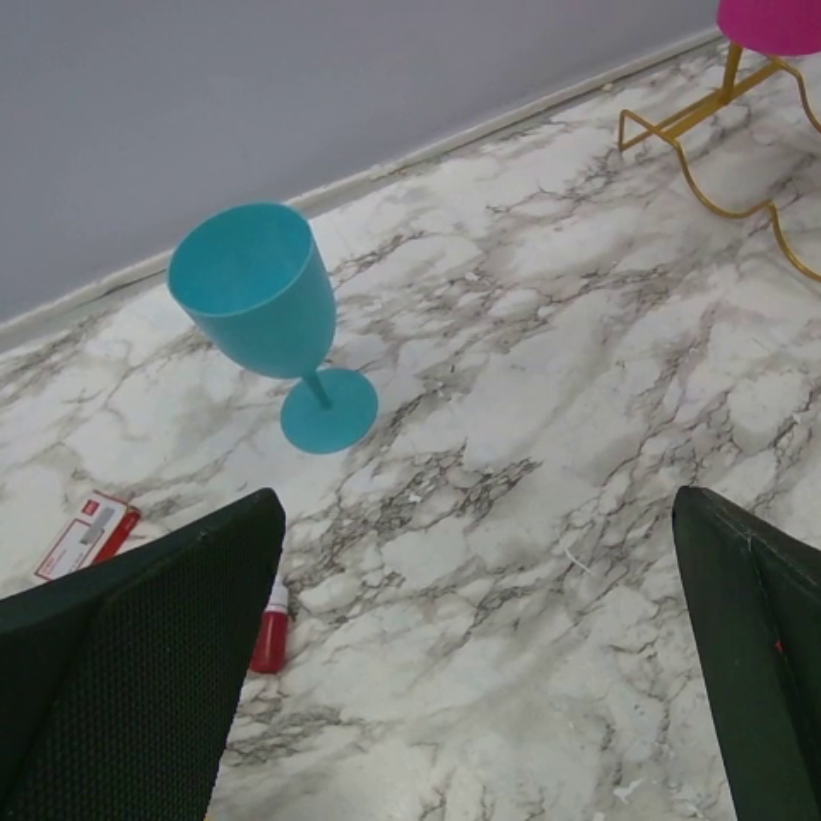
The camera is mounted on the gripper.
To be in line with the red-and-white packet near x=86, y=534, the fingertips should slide 0.28 metres left.
